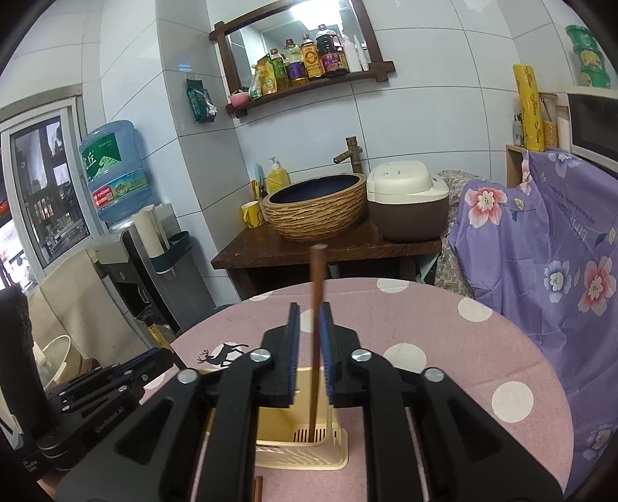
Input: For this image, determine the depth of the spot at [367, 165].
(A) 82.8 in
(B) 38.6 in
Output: (B)
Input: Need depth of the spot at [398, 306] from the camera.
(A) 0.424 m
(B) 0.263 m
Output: (A)
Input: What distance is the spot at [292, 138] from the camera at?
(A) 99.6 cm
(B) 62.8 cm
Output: (A)
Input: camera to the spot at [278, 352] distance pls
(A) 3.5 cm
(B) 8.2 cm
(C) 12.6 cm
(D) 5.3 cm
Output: (B)
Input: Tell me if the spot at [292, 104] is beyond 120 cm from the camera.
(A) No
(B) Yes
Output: (A)
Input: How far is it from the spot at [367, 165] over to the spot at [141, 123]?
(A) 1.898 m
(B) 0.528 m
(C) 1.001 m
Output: (C)
